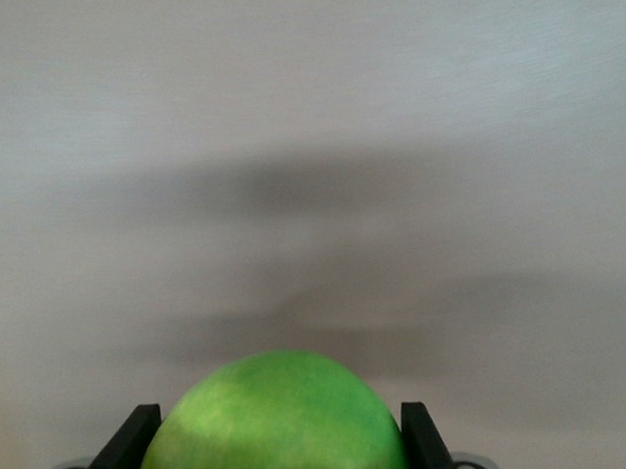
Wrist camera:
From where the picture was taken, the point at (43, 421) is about 29.7 cm away.
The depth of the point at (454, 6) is 19.2 cm.
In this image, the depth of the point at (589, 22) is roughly 18.3 cm.
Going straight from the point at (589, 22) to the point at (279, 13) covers 12.8 cm.
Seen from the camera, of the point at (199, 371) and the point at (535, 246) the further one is the point at (199, 371).
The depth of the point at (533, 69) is 19.1 cm.
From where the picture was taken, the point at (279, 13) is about 20.8 cm away.
